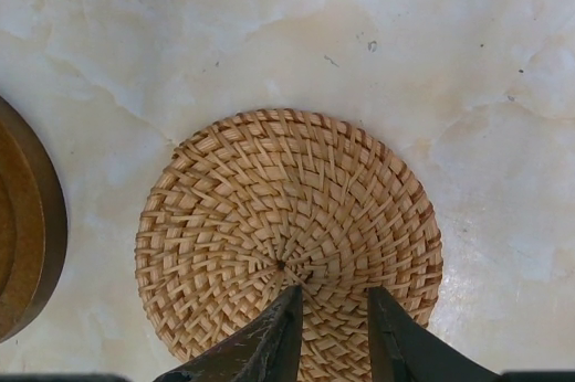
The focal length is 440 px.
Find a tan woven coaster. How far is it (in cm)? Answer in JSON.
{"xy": [275, 199], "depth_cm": 14.6}
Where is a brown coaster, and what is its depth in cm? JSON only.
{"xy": [30, 232], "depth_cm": 14.3}
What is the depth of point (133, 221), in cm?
15.2
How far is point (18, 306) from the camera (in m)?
0.149
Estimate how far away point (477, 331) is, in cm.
15.9
